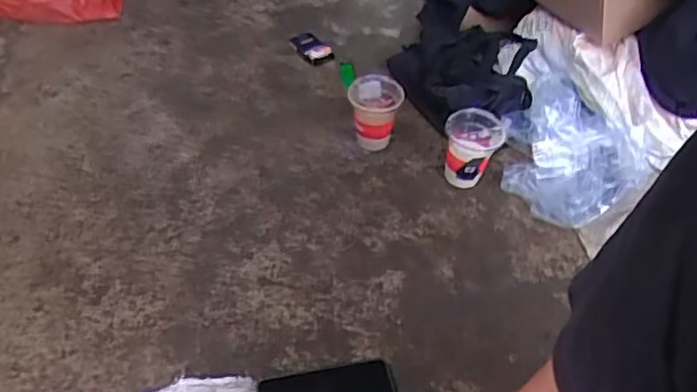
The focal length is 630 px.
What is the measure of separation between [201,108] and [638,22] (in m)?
0.82

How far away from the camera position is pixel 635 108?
1086 mm

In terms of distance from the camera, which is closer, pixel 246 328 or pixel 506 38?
pixel 246 328

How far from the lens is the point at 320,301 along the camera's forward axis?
2.979ft

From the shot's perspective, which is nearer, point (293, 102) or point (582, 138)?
point (582, 138)

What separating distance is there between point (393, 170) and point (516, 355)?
0.41 m

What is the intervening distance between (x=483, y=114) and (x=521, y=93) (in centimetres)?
11.3

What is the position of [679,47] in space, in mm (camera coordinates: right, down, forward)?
(603, -271, 1143)

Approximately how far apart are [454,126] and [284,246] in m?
0.34

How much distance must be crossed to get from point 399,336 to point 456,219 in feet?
0.82

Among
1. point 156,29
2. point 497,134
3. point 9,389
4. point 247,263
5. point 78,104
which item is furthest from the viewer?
point 156,29

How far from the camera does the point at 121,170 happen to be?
1.06m

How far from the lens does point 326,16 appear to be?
155.0 cm

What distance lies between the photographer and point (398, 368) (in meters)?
0.84

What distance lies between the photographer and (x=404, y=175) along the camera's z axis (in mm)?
1101

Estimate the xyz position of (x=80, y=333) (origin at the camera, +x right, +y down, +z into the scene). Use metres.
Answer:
(-0.366, 0.188, 0.857)

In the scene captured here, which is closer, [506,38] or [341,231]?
[341,231]

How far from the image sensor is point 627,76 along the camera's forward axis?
1.10 metres

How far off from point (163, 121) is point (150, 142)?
0.06 meters

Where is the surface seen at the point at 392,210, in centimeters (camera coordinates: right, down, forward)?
(7.2, 2.4, 103.9)

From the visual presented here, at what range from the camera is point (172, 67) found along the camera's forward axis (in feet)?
4.11

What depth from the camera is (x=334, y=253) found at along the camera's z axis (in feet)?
3.17

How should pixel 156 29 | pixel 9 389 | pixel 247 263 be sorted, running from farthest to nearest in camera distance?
pixel 156 29
pixel 247 263
pixel 9 389
